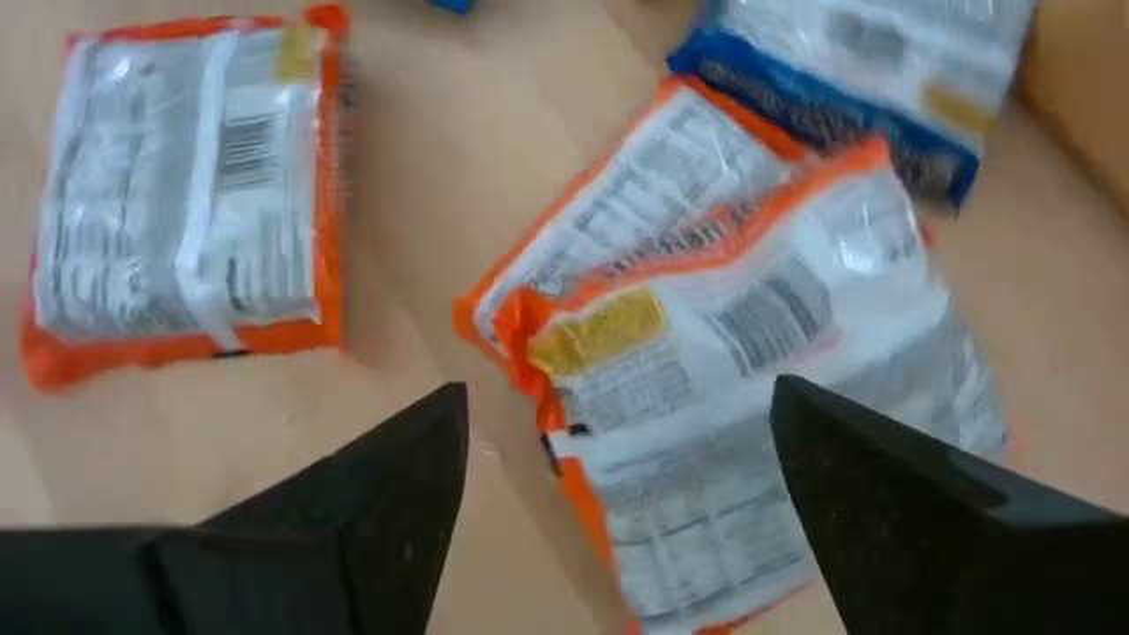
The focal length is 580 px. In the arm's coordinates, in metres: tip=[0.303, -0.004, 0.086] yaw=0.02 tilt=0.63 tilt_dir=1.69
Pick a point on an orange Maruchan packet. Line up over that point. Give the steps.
Orange Maruchan packet: pixel (186, 263)
Going straight down, the gripper lands at: (619, 429)
Offset right in the image: about -0.143 m
Offset up in the image: about 0.058 m
Image right, in the arm's axes = (cos(yaw), sin(yaw)) = (cos(0.02), sin(0.02)) = (1.000, 0.020)
Image up, in the arm's axes = (-sin(yaw), cos(yaw)) = (-0.020, 1.000)
Move = offset right * image right + offset up * image up = -0.143 * (1.000, 0.020) + 0.058 * (-0.020, 1.000) = (-0.144, 0.055) m
New position = tip + move = (0.303, -0.004) + (-0.144, 0.055) = (0.159, 0.051) m
Distance to move = sqrt((-0.144)^2 + 0.055^2) = 0.154 m
Lined up already (within 0.02 m)? 0.154 >= 0.02, so no
